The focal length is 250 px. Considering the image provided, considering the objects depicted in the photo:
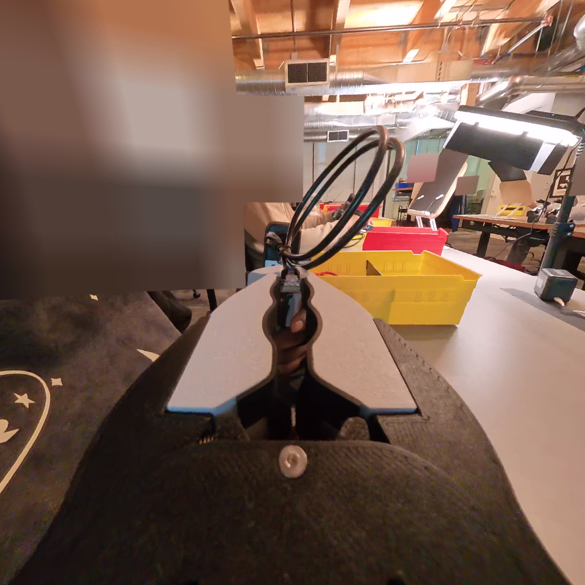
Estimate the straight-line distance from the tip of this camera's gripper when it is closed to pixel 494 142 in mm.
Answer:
866

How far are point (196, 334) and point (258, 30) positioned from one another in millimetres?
5461

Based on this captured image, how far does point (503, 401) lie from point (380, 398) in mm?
341

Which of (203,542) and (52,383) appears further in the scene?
(52,383)

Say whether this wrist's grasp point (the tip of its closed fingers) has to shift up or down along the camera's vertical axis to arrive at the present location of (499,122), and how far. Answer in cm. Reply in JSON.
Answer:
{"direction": "up", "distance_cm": 44.4}

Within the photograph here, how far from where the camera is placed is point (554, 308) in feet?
1.721

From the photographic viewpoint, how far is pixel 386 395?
2.65 inches

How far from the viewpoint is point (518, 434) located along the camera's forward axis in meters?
0.256

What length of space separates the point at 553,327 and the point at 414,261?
27.8 cm

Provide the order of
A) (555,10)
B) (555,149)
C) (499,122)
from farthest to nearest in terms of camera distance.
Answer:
1. (555,10)
2. (499,122)
3. (555,149)

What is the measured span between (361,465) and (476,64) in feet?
19.405

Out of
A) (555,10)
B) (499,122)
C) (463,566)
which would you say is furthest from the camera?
(555,10)

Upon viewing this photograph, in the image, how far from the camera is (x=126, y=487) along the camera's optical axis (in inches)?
1.92

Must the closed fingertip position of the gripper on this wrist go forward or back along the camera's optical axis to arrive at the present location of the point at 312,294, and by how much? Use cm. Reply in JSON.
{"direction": "back", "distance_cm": 3.6}

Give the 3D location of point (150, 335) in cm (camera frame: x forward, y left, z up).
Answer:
(25.5, 14.8, -4.4)

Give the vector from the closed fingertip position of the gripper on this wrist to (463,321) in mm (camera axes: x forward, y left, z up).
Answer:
(338, -336, -65)

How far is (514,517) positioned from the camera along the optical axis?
0.046 metres

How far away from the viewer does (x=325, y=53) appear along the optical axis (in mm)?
4115

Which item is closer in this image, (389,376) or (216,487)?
(216,487)

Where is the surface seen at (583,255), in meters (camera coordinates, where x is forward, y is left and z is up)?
(1.861, -2.210, 0.283)

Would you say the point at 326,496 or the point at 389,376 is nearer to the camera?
the point at 326,496

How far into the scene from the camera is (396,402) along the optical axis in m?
0.065

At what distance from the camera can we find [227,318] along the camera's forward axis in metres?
0.094

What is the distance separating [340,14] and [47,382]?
458.4 cm

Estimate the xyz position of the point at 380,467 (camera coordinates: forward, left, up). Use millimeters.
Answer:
(49, -18, -35)

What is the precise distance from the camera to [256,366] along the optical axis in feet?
0.246

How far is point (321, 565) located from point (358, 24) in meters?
5.600
